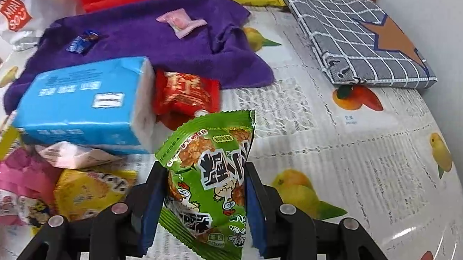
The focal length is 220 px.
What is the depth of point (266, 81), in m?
0.250
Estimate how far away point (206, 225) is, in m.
0.095
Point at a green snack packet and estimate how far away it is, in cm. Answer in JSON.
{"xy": [203, 156], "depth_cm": 9.4}
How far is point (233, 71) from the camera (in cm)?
24.1
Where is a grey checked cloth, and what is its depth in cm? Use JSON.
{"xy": [357, 44], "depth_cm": 26.7}
